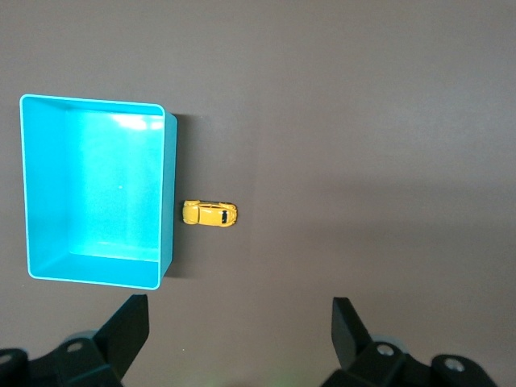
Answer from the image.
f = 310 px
The width across the yellow car at pixel 197,213 works out to 4.7 cm.
The estimated distance from the yellow car at pixel 197,213 to the teal bin at pixel 99,157 is 22.8 cm.
The length of the yellow car at pixel 197,213 is about 10.5 cm.
From the viewpoint of this photo, the teal bin at pixel 99,157 is 61.9 cm away.
